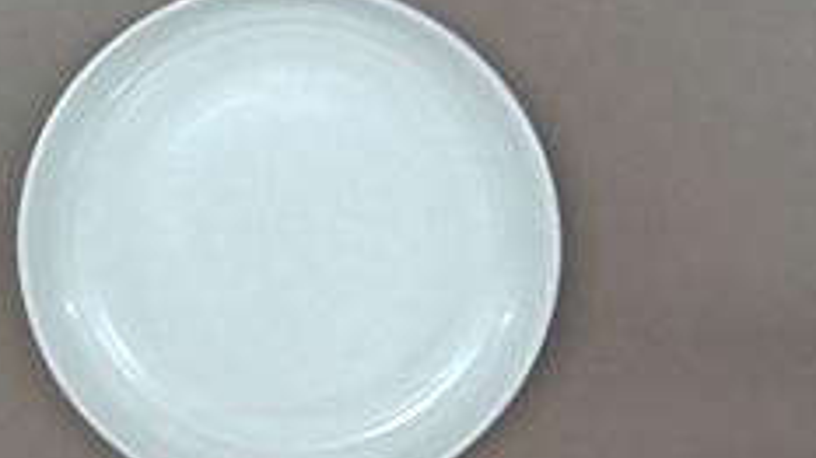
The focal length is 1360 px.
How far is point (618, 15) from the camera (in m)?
0.507
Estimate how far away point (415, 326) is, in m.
0.523
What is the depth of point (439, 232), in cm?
51.4
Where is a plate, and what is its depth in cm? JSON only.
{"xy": [295, 235], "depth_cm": 51.6}
